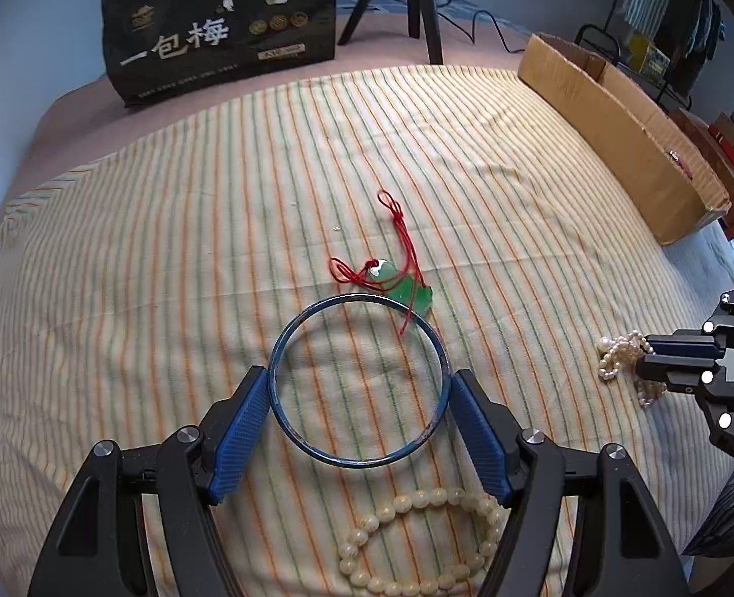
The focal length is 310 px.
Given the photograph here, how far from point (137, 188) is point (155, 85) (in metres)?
0.15

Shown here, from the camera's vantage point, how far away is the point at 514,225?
6.43 inches

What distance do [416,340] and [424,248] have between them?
0.05 meters

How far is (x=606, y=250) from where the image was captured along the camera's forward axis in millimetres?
163

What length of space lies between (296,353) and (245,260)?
53mm

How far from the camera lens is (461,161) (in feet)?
0.60

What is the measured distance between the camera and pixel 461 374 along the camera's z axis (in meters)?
0.11

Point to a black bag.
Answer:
[219,33]

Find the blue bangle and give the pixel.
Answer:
(357, 383)

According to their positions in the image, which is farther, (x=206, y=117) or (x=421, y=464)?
(x=206, y=117)

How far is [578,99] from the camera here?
0.20 metres

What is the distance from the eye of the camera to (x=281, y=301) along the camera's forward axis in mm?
136

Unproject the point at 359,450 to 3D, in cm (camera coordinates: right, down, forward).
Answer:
(-0.3, 6.0, 11.3)

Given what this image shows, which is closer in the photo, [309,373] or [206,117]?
[309,373]

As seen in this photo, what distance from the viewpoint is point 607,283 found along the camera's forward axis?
0.15 meters

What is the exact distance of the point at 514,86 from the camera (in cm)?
25.4

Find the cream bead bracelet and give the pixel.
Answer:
(422, 545)

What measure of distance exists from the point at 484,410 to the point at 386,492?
2.12 inches

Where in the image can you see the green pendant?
(410, 294)

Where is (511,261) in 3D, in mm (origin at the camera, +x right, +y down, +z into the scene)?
(77, -19, 152)

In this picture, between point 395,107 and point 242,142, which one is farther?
point 395,107
